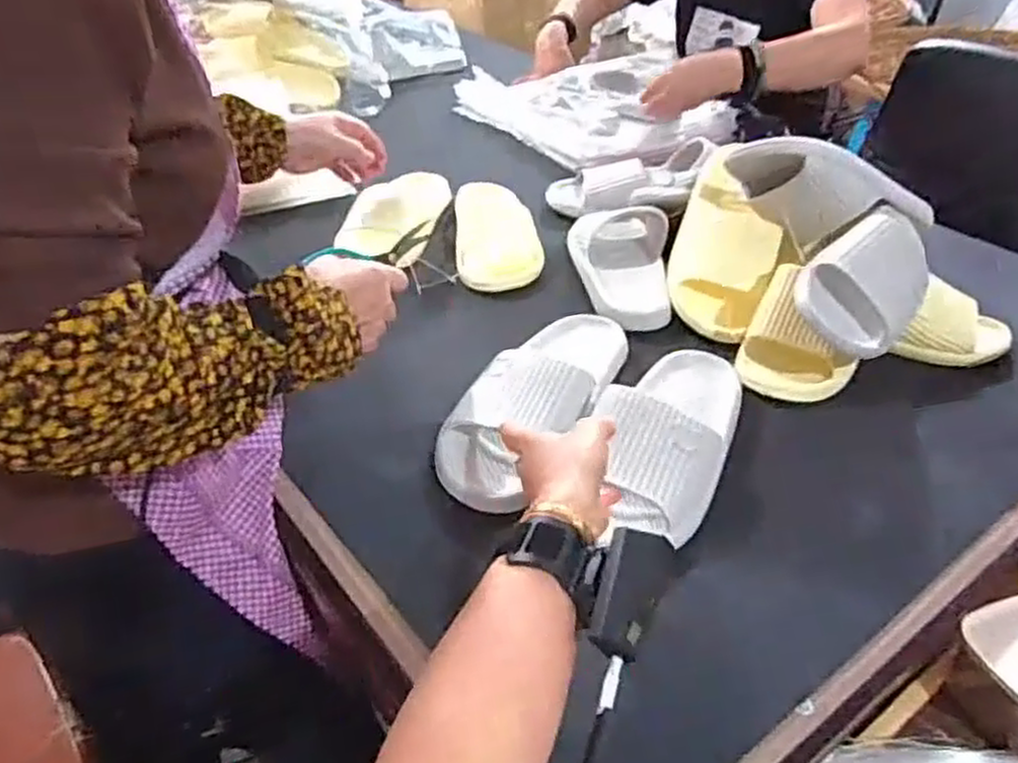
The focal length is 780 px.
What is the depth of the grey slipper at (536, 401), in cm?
70.9
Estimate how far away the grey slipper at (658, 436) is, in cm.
67.5
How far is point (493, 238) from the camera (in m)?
0.96
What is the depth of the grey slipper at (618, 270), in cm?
92.1
